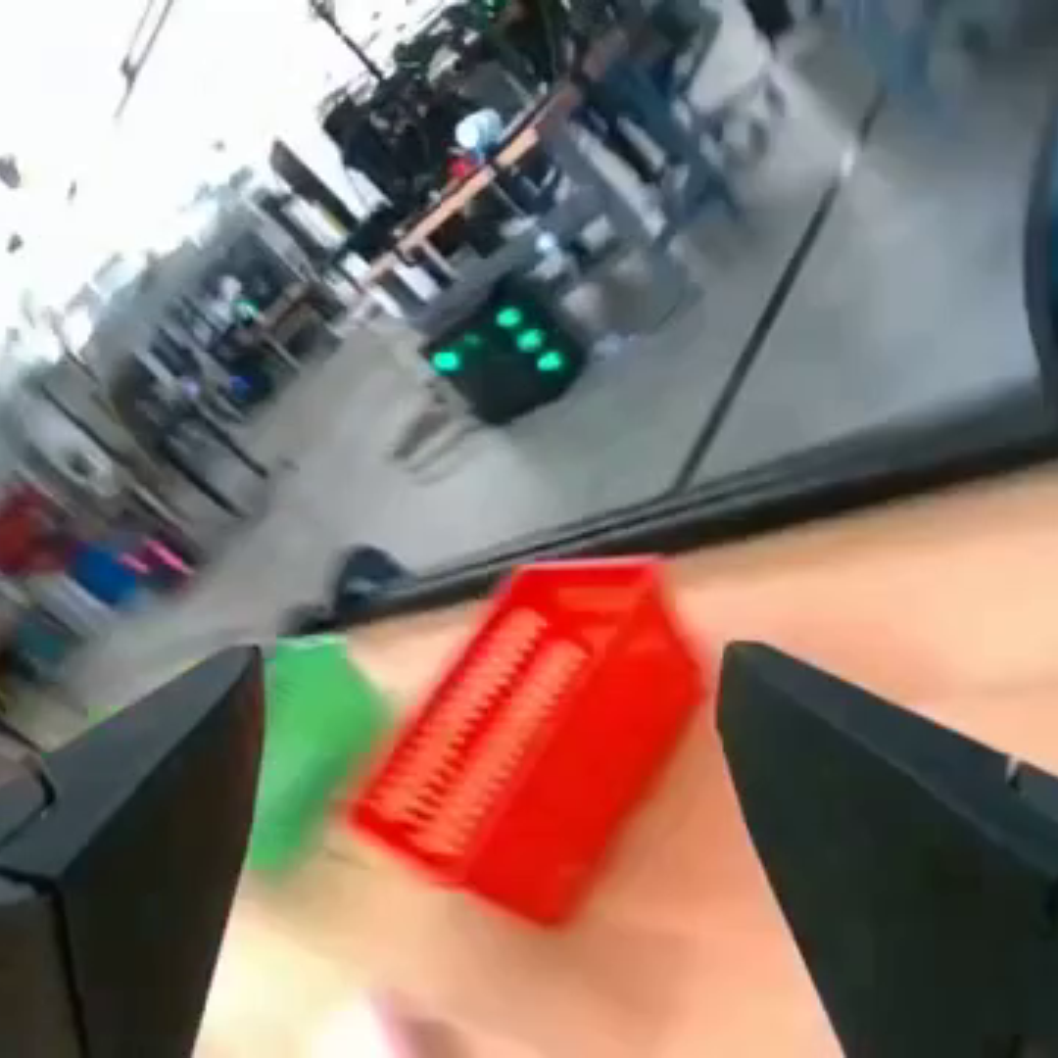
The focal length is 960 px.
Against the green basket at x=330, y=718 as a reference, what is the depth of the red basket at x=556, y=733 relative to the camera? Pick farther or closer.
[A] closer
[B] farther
[A] closer
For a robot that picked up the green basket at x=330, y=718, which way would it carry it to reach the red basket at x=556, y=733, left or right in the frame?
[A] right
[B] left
[A] right
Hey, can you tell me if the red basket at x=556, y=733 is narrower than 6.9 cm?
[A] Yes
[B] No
[B] No
